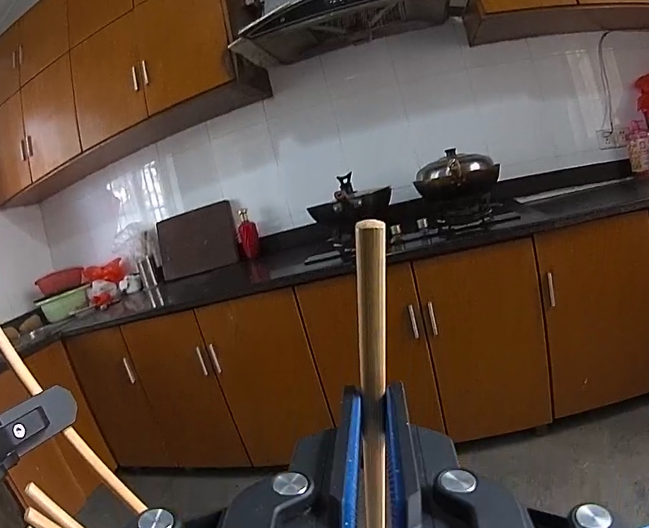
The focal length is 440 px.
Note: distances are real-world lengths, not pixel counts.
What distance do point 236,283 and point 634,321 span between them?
1327 millimetres

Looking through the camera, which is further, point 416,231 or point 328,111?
point 328,111

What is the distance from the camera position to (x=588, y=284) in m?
1.137

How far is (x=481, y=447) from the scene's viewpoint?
4.406ft

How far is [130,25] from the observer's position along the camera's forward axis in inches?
58.71

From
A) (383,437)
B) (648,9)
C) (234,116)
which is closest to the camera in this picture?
(383,437)

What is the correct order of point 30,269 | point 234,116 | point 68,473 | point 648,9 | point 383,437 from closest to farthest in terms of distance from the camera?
1. point 383,437
2. point 648,9
3. point 68,473
4. point 234,116
5. point 30,269

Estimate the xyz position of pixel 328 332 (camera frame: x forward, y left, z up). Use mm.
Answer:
(1343, -12, -211)

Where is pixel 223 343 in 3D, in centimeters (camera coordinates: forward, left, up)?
(143.3, 34.4, -26.5)

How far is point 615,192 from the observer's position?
1.254 metres

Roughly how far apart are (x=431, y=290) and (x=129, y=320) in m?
1.086

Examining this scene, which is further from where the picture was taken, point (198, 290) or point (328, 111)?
point (328, 111)

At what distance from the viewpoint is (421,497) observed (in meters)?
0.074

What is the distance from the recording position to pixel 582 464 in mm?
1060

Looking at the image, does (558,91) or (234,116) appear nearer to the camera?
(558,91)

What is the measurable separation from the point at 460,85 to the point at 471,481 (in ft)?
5.918

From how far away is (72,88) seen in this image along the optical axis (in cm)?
160.9

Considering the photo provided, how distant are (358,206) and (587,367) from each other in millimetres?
919

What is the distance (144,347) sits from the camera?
4.974ft

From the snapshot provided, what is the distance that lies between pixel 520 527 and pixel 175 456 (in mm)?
1850

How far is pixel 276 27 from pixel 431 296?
40.24 inches

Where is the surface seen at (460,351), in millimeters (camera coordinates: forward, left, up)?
(1269, -414, -267)

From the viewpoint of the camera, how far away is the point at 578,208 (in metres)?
1.155
